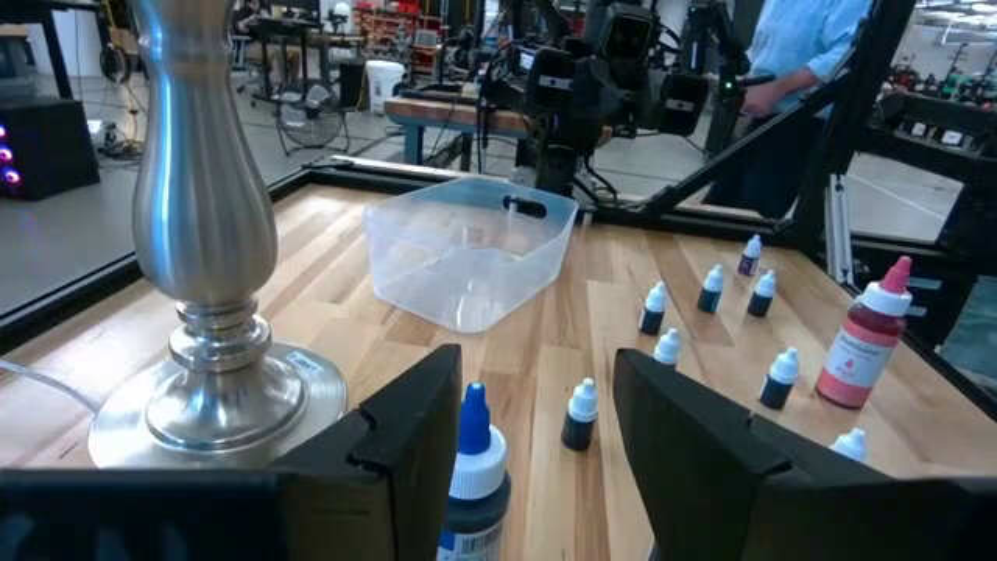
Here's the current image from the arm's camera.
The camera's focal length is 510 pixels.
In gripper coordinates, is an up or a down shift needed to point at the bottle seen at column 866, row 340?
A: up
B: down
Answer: B
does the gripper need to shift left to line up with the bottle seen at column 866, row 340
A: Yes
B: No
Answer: B
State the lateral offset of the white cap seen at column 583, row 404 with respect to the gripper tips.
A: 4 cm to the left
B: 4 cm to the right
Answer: B
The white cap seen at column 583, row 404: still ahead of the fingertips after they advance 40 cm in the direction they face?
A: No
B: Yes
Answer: A
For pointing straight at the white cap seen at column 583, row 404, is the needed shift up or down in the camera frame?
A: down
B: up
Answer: A
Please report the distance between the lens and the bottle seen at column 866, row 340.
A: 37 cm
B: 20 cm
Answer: A
